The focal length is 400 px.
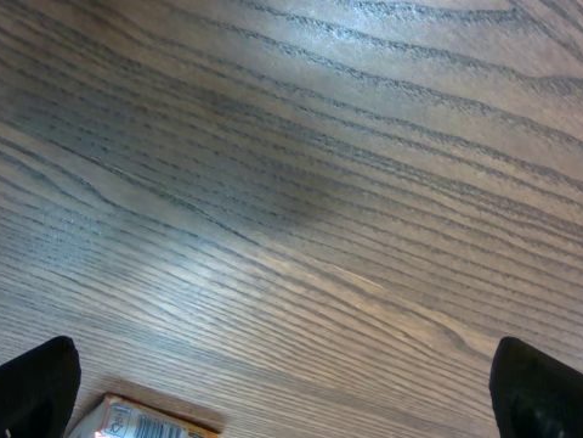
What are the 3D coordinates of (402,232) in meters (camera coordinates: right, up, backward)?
(0.050, -0.006, -0.179)

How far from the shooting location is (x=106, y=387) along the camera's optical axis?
7.93 inches

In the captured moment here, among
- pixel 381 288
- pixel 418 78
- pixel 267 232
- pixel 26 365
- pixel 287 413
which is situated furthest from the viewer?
pixel 287 413

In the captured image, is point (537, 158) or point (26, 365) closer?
point (26, 365)

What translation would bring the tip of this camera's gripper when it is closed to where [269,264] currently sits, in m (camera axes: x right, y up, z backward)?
(-0.006, 0.014, -0.082)

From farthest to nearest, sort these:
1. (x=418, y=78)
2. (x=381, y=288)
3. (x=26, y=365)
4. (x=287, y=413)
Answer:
(x=287, y=413) > (x=381, y=288) > (x=418, y=78) > (x=26, y=365)

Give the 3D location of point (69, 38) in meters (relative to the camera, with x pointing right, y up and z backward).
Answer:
(-0.071, 0.058, -0.123)

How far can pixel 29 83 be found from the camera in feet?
0.419

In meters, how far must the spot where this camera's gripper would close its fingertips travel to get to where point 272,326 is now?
0.103

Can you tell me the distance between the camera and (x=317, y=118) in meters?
0.148

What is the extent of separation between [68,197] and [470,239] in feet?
0.573

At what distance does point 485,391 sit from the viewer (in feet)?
0.300

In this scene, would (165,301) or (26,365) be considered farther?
(165,301)

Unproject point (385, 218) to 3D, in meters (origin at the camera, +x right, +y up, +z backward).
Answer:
(0.041, 0.000, -0.174)

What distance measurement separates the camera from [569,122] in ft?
0.536

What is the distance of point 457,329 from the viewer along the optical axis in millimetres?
216

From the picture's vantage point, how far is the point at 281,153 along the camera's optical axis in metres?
0.153

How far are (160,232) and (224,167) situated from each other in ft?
0.129

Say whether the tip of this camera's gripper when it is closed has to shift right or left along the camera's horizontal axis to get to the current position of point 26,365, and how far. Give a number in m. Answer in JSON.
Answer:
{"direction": "left", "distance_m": 0.049}

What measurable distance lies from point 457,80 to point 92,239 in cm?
15.6

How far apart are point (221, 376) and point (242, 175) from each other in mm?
116

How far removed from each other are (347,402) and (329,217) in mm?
128

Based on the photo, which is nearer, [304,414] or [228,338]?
[228,338]

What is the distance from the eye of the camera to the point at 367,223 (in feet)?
0.570

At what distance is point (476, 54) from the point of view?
0.145m

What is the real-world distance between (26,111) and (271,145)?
0.086m

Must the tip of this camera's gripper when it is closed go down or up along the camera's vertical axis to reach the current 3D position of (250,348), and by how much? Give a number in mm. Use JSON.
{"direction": "down", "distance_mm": 33}
